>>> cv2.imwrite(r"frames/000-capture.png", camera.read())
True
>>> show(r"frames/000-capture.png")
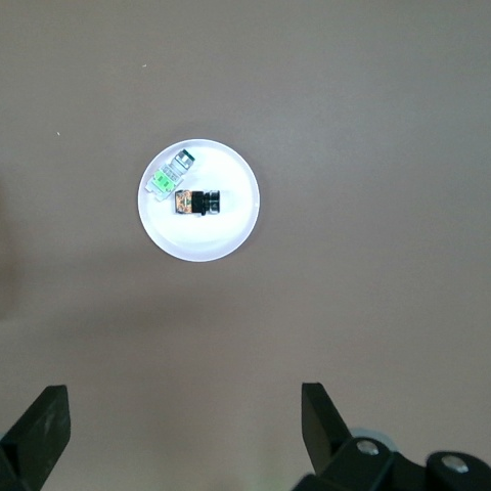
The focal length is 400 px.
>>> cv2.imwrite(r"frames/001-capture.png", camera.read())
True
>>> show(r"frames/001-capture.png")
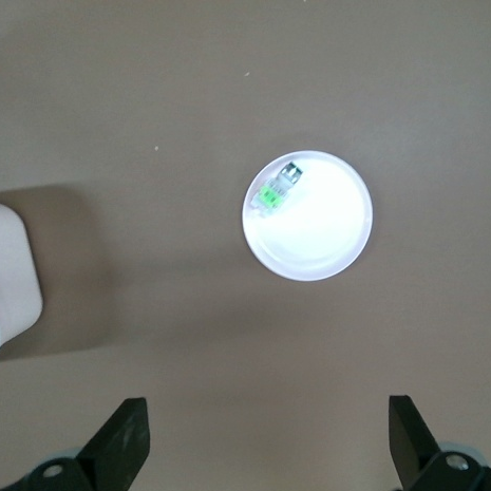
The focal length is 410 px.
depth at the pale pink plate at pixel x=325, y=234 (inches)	23.7
